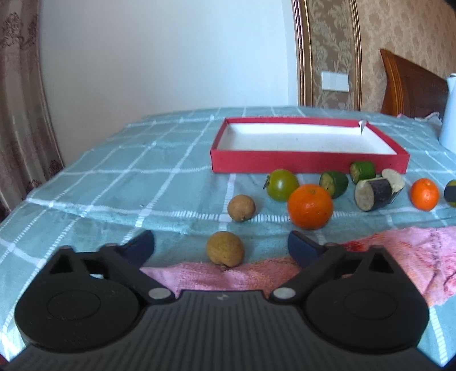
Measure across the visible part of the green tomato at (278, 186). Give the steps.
True size ≈ 3.5 cm
Endpoints: (270, 196), (291, 172)
Apparent size = √((291 − 270)² + (196 − 172)²) = 32 px
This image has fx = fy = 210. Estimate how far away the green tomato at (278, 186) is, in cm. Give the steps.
Depth = focal length × true size / apparent size = 210 × 3.5 / 32 = 23.0 cm
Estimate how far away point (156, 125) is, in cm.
59.7
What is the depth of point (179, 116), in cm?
67.8
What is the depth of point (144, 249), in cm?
12.4
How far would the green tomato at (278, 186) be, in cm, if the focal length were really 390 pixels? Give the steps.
Depth = focal length × true size / apparent size = 390 × 3.5 / 32 = 42.7 cm
